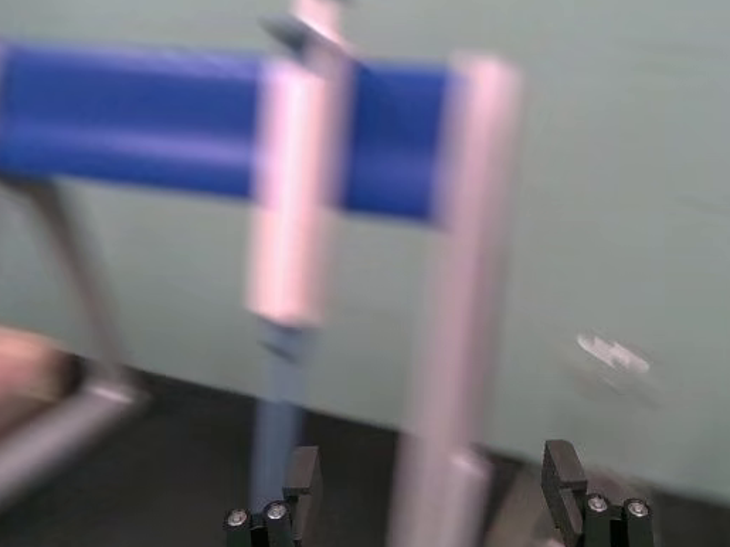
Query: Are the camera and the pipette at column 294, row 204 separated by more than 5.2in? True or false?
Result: true
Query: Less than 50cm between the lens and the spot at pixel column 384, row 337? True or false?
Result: false
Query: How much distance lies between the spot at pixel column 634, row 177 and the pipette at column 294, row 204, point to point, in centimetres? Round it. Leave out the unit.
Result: 45
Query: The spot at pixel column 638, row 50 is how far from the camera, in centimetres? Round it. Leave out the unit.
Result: 51
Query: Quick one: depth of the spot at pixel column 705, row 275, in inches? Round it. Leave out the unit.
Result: 22
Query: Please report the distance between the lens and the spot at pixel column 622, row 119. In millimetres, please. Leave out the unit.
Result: 538
